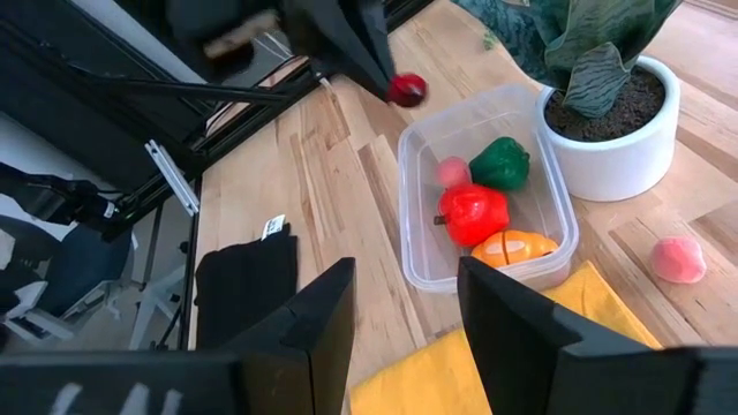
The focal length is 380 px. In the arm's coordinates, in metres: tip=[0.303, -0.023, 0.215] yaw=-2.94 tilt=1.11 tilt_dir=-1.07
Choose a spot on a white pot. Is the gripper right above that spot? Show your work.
White pot: at (616, 167)
Spot straight below the gripper: (556, 408)
Offset right in the picture: about 0.091 m
Offset up in the picture: about 0.143 m
Picture right, in the arm's axes = (cos(yaw), sin(yaw)) = (cos(-2.94), sin(-2.94)) = (-0.980, -0.200)
Picture up, in the arm's axes = (-sin(yaw), cos(yaw)) = (0.200, -0.980)
Move = offset right * picture right + offset up * picture up = 0.091 * (-0.980, -0.200) + 0.143 * (0.200, -0.980) = (-0.061, -0.158) m
Goal = tip + move = (0.303, -0.023) + (-0.061, -0.158) = (0.242, -0.181) m
Distance to move = sqrt((-0.061)^2 + (-0.158)^2) = 0.169 m
Lined up (within 0.02 m)? 0.169 >= 0.02, so no
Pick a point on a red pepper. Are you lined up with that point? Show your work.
Red pepper: at (473, 205)
Spot straight below the gripper: (556, 408)
Offset right in the picture: about -0.016 m
Offset up in the picture: about 0.146 m
Picture right, in the arm's axes = (cos(yaw), sin(yaw)) = (cos(-2.94), sin(-2.94)) = (-0.980, -0.200)
Picture up, in the arm's axes = (-sin(yaw), cos(yaw)) = (0.200, -0.980)
Move = offset right * picture right + offset up * picture up = -0.016 * (-0.980, -0.200) + 0.146 * (0.200, -0.980) = (0.045, -0.140) m
Goal = tip + move = (0.303, -0.023) + (0.045, -0.140) = (0.348, -0.163) m
Distance to move = sqrt(0.045^2 + (-0.140)^2) = 0.147 m
Lined up (within 0.02 m)? 0.147 >= 0.02, so no
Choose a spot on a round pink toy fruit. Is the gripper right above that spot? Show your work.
Round pink toy fruit: at (677, 261)
Spot straight below the gripper: (556, 408)
Offset right in the picture: about 0.103 m
Offset up in the picture: about 0.076 m
Picture right, in the arm's axes = (cos(yaw), sin(yaw)) = (cos(-2.94), sin(-2.94)) = (-0.980, -0.200)
Picture up, in the arm's axes = (-sin(yaw), cos(yaw)) = (0.200, -0.980)
Move = offset right * picture right + offset up * picture up = 0.103 * (-0.980, -0.200) + 0.076 * (0.200, -0.980) = (-0.086, -0.095) m
Goal = tip + move = (0.303, -0.023) + (-0.086, -0.095) = (0.217, -0.118) m
Distance to move = sqrt((-0.086)^2 + (-0.095)^2) = 0.128 m
Lined up (within 0.02 m)? 0.128 >= 0.02, so no
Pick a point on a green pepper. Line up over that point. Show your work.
Green pepper: at (501, 165)
Spot straight below the gripper: (556, 408)
Offset right in the picture: about 0.013 m, ignoring height (the point only appears left of the landing spot because of the viewpoint)
Offset up in the picture: about 0.188 m
Picture right, in the arm's axes = (cos(yaw), sin(yaw)) = (cos(-2.94), sin(-2.94)) = (-0.980, -0.200)
Picture up, in the arm's axes = (-sin(yaw), cos(yaw)) = (0.200, -0.980)
Move = offset right * picture right + offset up * picture up = 0.013 * (-0.980, -0.200) + 0.188 * (0.200, -0.980) = (0.025, -0.187) m
Goal = tip + move = (0.303, -0.023) + (0.025, -0.187) = (0.328, -0.210) m
Distance to move = sqrt(0.025^2 + (-0.187)^2) = 0.189 m
Lined up already (within 0.02 m)? 0.189 >= 0.02, so no
